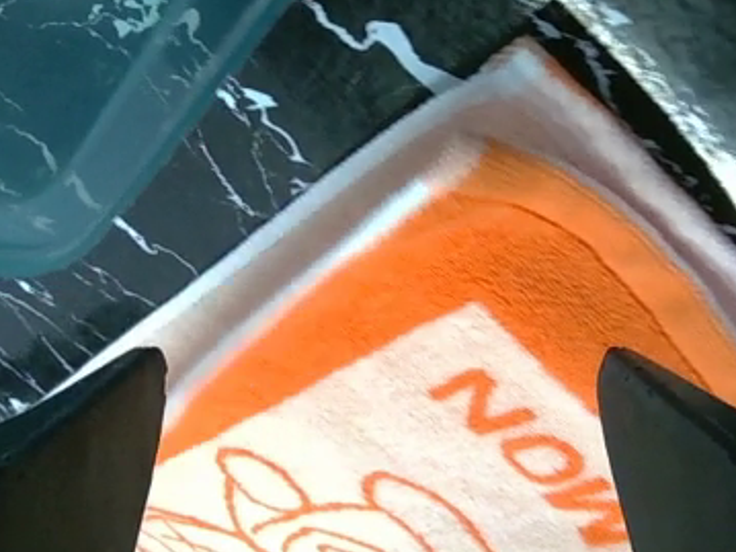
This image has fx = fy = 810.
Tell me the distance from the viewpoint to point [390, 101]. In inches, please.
7.8
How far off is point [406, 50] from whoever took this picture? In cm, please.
18.6
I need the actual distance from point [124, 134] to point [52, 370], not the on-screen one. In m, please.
0.197
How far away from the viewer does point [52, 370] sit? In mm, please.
404
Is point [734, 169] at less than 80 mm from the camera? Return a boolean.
false
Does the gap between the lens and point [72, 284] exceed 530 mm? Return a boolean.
false
